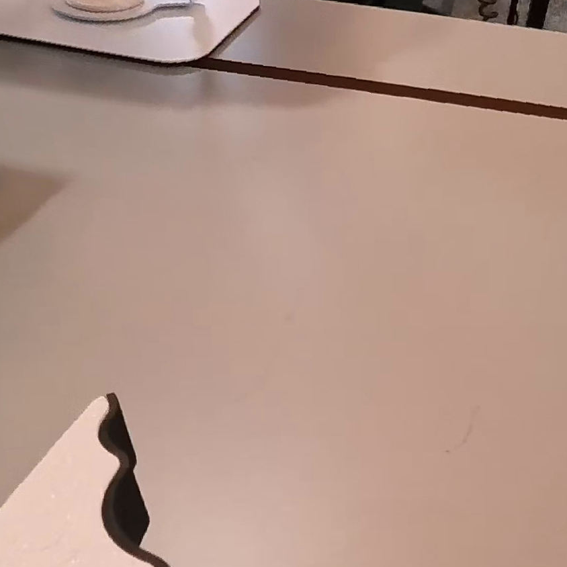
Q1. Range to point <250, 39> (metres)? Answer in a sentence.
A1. Point <250, 39> sits 0.541 m from the camera.

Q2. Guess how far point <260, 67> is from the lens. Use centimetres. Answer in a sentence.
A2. Looking through the camera, point <260, 67> is about 50.0 cm away.

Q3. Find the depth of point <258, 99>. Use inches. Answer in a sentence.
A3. The estimated depth of point <258, 99> from the camera is 17.9 in.

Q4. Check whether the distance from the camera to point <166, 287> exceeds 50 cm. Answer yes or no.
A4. No

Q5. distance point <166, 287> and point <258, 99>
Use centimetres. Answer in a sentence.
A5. The distance separating point <166, 287> and point <258, 99> is roughly 20.9 cm.

